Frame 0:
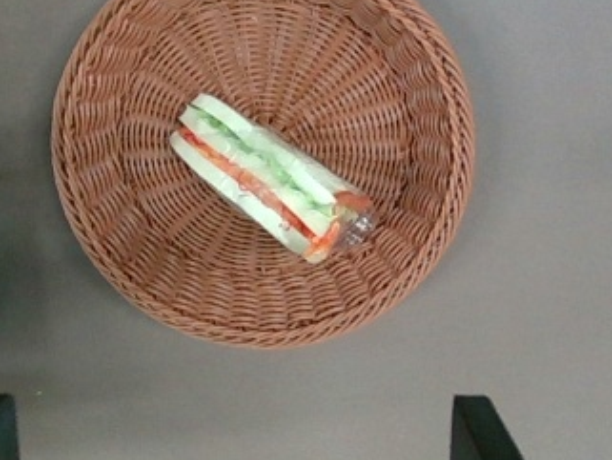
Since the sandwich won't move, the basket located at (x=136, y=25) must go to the right in the image to meet it.
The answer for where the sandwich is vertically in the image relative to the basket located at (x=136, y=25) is down.
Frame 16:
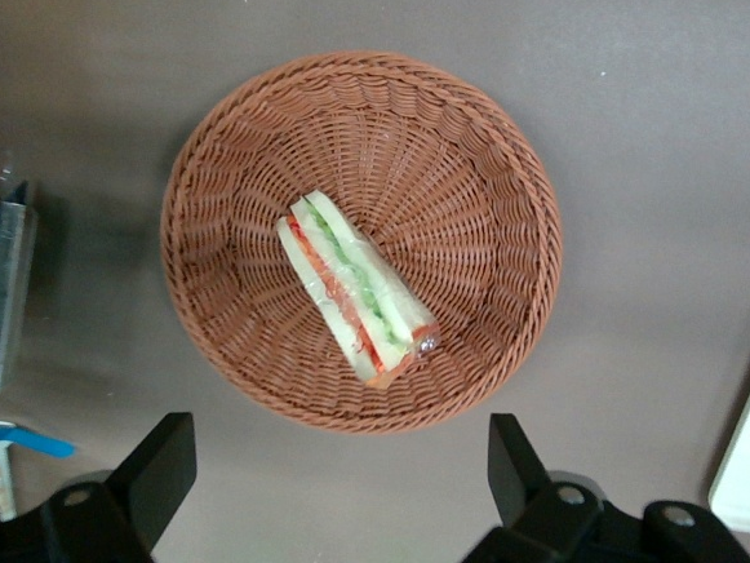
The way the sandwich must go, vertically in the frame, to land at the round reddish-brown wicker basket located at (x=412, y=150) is up.
